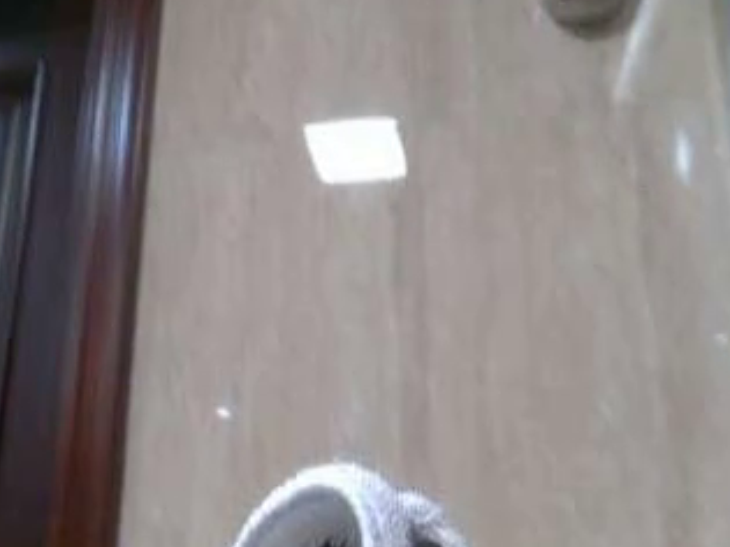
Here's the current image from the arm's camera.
How far away from the viewer does point <596, 179> sit? Measure in cm. Digits only. 63.5
How far away from the viewer does point <158, 327> sit? Measure in cm. Digits only. 65.8
How far away from the viewer does point <365, 263> sit? Measure in cm. Digits only. 64.7
How far away from the viewer does point <168, 511> sit? Measure in cm. Digits only. 60.5
How far away from the viewer does point <91, 154> sit? Measure in cm. Digits only. 70.8
How far away from the viewer does point <96, 66> sit? Measure in cm. Digits only. 73.7
how far away is point <527, 501> from the camera in this shot
Measure in cm. Digits only. 55.8
